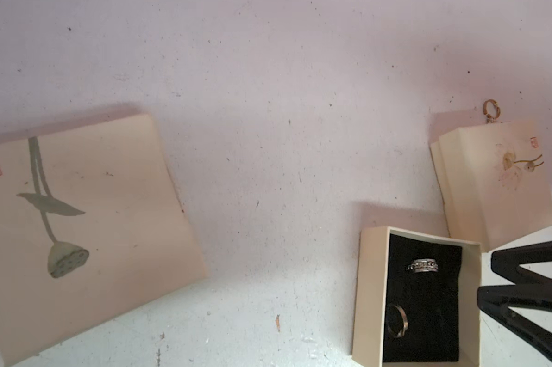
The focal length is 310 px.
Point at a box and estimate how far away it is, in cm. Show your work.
Location: (490, 168)
Edge pixels: (442, 196), (545, 173)
Size in pixels = sqrt((545 - 442)^2 + (196 - 173)^2) = 106 px
Physical size ≈ 8.6 cm
Distance from the camera = focal length * physical size / size in pixels = 310 * 8.6 / 106 = 25.2 cm
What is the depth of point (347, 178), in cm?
22.4
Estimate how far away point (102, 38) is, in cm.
17.2
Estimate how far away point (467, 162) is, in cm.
22.6
